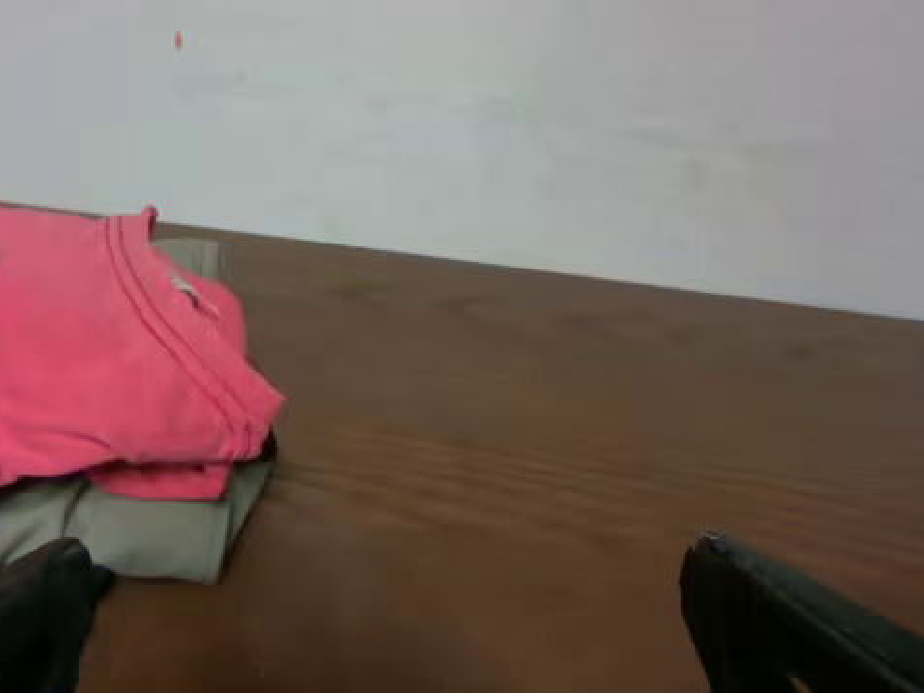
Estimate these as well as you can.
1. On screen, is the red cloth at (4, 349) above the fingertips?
Yes.
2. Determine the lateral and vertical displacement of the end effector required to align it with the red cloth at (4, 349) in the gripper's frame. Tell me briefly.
Move the gripper 14.9 cm left and 3.4 cm down.
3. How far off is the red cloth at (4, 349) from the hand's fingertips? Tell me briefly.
Distance is 21.0 cm.
